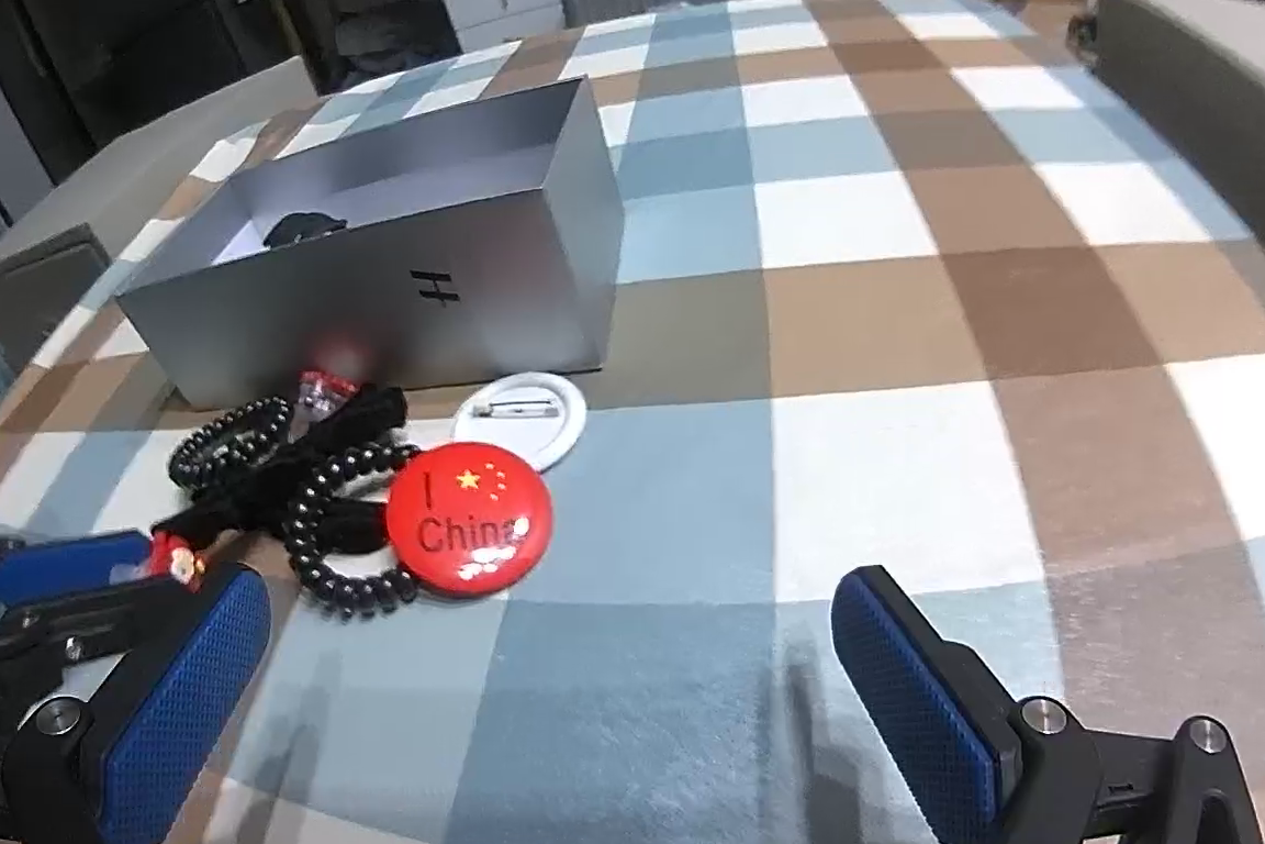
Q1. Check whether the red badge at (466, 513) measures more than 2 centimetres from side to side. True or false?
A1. true

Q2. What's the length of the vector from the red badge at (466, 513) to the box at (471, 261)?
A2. 6.9 centimetres

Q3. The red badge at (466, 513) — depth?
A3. 16.3 centimetres

